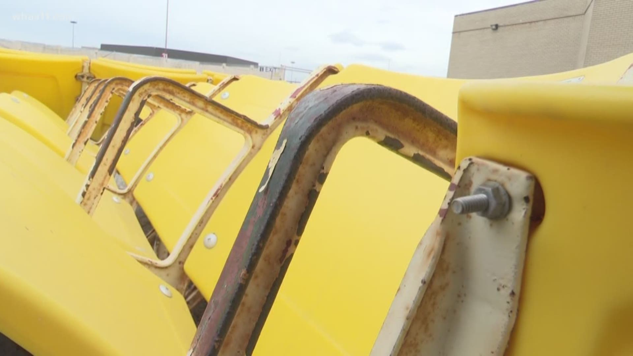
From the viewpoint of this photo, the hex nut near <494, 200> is 334 mm away.
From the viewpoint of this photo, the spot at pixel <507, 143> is 337 mm away.
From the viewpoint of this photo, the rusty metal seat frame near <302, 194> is 383 mm away.
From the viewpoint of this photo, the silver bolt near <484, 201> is 334 mm away.
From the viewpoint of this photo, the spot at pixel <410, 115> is 397 mm away.
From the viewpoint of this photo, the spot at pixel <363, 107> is 386 mm away.
